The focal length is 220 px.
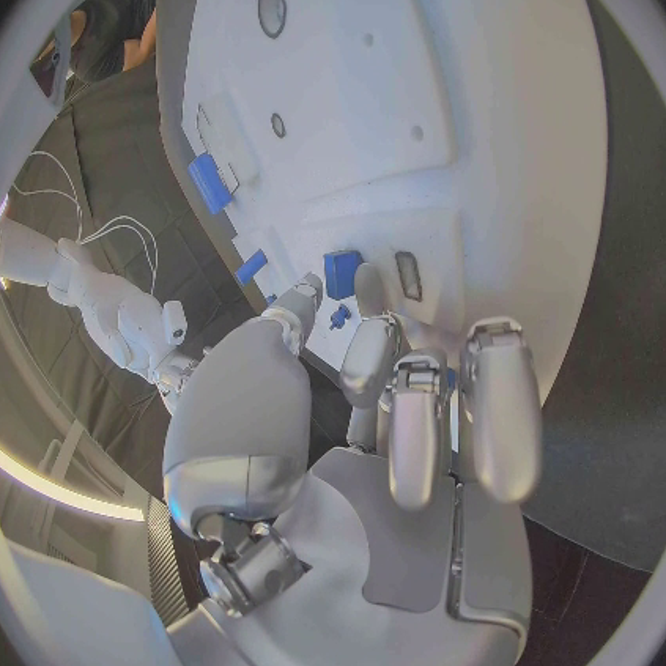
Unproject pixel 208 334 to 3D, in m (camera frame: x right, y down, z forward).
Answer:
(-0.657, 0.008, 1.016)

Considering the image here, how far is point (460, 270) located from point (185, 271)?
3.657ft

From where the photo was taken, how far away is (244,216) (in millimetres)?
239

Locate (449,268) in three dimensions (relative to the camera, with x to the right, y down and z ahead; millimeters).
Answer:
(49, -22, 80)

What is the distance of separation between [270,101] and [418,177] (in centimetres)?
9.1

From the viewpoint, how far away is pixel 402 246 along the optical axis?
0.09 meters

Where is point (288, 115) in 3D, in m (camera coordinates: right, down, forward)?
(-0.024, -0.092, 0.089)

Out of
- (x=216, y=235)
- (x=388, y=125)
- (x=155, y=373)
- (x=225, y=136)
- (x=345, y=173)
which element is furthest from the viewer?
(x=216, y=235)

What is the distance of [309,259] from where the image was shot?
17.9 centimetres

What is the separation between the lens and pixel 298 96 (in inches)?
3.04

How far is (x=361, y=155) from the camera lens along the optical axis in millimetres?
78

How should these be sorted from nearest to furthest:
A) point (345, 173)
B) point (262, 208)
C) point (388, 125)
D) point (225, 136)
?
point (388, 125) → point (345, 173) → point (225, 136) → point (262, 208)

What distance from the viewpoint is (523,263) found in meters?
0.06

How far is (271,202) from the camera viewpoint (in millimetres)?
169

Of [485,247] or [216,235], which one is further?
[216,235]

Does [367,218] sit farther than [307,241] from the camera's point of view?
No

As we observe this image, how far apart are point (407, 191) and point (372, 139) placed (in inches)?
0.91

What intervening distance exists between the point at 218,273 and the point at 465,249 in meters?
1.15

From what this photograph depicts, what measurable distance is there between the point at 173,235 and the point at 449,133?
3.621 feet

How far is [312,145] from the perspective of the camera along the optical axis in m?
0.09

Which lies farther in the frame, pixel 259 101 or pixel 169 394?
pixel 169 394

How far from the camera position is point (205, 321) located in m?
0.99
